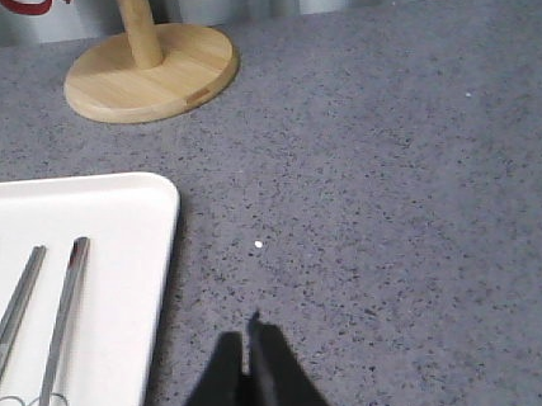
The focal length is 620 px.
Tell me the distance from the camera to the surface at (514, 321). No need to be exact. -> Maybe 31 centimeters.
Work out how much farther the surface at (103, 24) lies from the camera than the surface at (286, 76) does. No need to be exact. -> About 10 centimeters.
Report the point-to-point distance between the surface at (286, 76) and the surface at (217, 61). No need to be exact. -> Around 6 centimeters.
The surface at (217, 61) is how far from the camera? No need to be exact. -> I'd say 52 centimeters.
